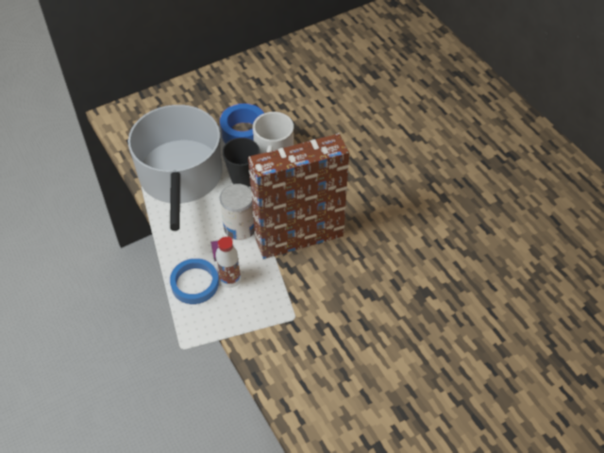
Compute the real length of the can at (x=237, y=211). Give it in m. 0.12 metres.
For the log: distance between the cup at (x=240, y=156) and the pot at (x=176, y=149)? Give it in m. 0.17 metres.
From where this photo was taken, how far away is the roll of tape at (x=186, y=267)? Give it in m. 1.63 metres.
